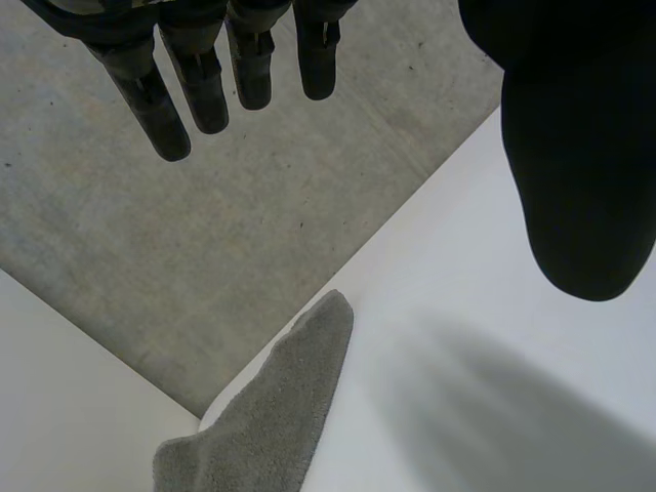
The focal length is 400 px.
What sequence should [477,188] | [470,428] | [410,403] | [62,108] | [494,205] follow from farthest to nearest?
[62,108] → [477,188] → [494,205] → [410,403] → [470,428]

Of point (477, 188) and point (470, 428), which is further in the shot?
point (477, 188)

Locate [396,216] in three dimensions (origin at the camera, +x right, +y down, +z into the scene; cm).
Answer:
(11.1, -5.4, 66.6)

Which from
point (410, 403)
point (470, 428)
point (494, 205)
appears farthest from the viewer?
point (494, 205)

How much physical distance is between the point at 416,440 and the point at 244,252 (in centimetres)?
45.5

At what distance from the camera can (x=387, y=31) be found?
2.096ft

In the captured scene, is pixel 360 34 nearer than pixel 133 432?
No

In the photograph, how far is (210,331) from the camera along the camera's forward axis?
669 mm

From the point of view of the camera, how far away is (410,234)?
555 millimetres

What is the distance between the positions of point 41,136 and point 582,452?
713 mm

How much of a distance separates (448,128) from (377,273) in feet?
1.013

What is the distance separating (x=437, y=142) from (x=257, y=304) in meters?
0.409

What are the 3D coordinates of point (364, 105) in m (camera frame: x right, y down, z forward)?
(0.057, -0.234, 0.651)

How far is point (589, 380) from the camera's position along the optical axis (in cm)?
20.6

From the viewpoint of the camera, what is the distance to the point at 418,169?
2.246 ft

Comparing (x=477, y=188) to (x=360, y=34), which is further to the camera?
(x=360, y=34)

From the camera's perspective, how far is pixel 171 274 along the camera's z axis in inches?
25.31

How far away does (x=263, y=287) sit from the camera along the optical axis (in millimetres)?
672

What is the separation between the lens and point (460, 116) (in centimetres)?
68.2

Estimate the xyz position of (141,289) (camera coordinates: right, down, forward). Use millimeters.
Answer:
(-298, 64, 639)

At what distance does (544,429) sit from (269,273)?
1.682ft

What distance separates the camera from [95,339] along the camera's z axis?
25.10 inches

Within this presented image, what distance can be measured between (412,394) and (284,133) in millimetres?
465
